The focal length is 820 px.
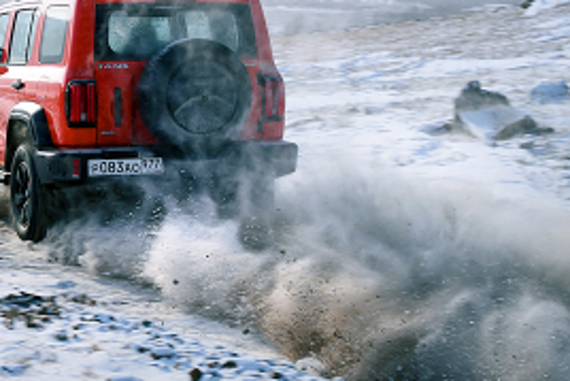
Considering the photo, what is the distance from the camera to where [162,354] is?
416 cm

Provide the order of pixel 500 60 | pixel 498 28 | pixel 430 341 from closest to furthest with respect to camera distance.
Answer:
pixel 430 341, pixel 500 60, pixel 498 28

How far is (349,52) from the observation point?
24.6 m

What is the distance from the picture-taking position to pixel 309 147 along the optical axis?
430 inches

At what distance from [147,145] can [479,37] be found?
1814 centimetres

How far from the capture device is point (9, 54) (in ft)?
24.3

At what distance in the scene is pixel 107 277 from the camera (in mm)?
5758

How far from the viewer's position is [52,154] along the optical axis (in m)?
6.01

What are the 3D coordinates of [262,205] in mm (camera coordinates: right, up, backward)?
(-193, -121, -6832)

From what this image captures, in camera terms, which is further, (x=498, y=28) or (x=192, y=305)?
(x=498, y=28)

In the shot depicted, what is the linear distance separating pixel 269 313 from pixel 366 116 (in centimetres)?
839

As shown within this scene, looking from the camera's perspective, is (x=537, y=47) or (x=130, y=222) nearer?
(x=130, y=222)

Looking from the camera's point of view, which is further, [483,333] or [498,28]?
[498,28]

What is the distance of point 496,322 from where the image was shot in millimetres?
5081

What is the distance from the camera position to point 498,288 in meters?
5.65

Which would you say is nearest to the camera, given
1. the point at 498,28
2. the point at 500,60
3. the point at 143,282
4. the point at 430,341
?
the point at 430,341

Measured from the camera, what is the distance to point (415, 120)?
12.4 metres

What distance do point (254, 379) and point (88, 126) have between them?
2.88 meters

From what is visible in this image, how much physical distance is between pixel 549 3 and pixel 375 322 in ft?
80.8

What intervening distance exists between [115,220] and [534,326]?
3396mm

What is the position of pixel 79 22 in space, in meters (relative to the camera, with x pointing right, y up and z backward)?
(-1.54, 1.26, -6.00)

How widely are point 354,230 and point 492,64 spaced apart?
11407mm

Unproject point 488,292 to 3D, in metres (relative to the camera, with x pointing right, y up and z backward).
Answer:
(1.33, -0.67, -5.57)
